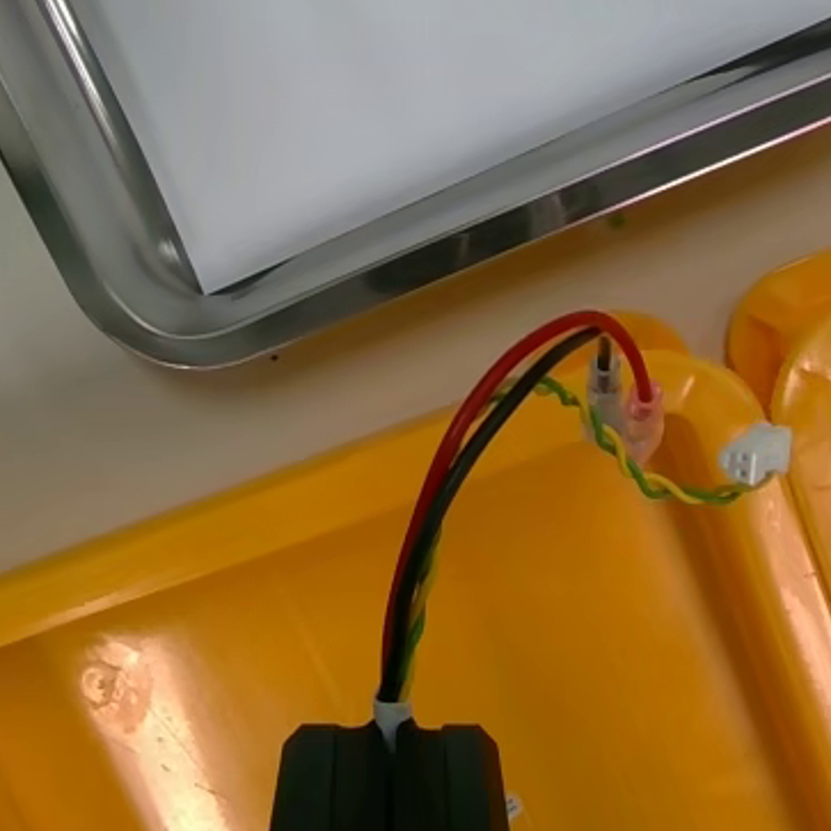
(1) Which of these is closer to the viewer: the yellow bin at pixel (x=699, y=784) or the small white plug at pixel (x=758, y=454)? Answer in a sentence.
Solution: In the depth comparison of the yellow bin at pixel (x=699, y=784) and the small white plug at pixel (x=758, y=454), the closer one is the small white plug.
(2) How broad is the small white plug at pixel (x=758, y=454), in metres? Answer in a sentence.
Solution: To fit around the small white plug at pixel (x=758, y=454), the fingers should spread 0.011 m.
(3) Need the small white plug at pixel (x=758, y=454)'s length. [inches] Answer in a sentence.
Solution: The longest visible dimension of the small white plug at pixel (x=758, y=454) is 0.6 in.
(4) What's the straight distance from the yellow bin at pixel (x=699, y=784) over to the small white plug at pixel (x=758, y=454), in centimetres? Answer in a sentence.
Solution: In the real scene, the yellow bin at pixel (x=699, y=784) and the small white plug at pixel (x=758, y=454) are separated by 16.4 cm, point to point.
